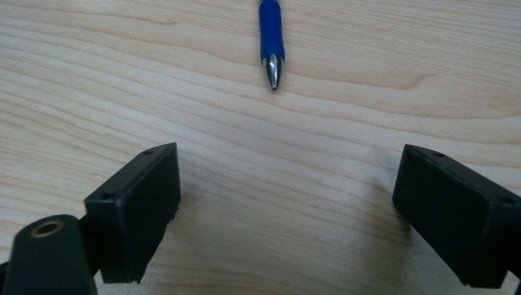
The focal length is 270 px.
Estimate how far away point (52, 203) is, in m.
0.103
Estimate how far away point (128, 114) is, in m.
0.119
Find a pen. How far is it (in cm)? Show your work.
Location: (270, 15)
Endpoints: (260, 45), (282, 44)
Apparent size = sqrt((282 - 260)**2 + (45 - 44)**2) = 22 px
Real size ~ 1.0 cm
Depth = focal length * real size / apparent size = 270 * 1.0 / 22 = 12.3 cm
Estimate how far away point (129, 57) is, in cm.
13.5
